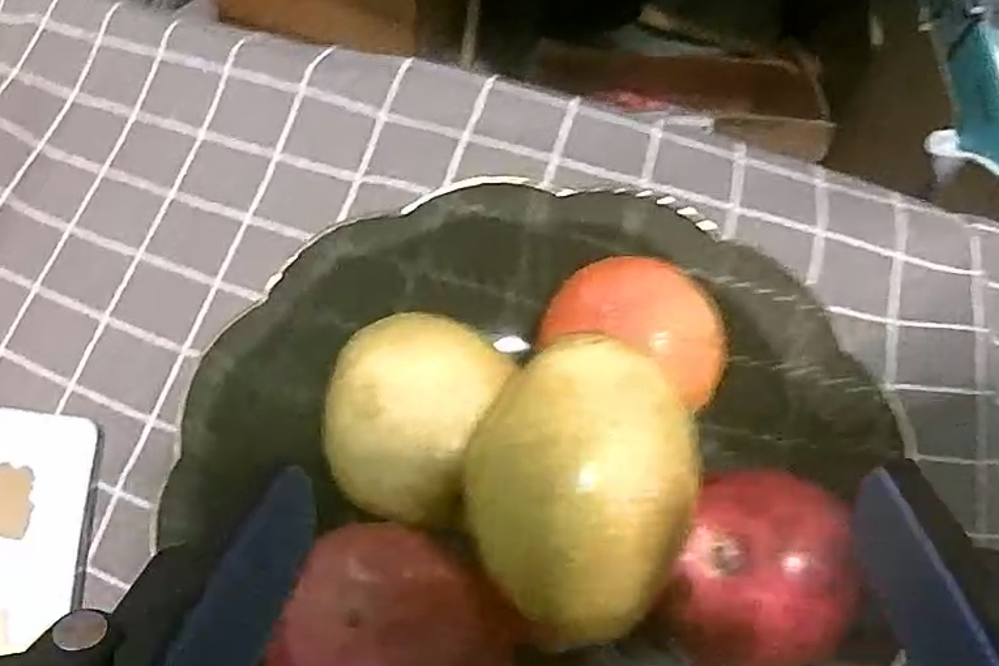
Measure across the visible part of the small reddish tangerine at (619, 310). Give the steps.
Physical size ~ 6.2 cm
Edges: (561, 286), (725, 355)
Apparent size = sqrt((725 - 561)**2 + (355 - 286)**2) = 178 px
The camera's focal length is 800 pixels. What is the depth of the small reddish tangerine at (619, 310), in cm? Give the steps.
Distance from the camera = focal length * physical size / apparent size = 800 * 6.2 / 178 = 27.9 cm
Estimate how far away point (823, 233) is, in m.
0.35
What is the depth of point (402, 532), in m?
0.22
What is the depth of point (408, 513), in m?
0.23
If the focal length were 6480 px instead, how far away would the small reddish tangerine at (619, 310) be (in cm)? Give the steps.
Distance from the camera = focal length * physical size / apparent size = 6480 * 6.2 / 178 = 225.7 cm
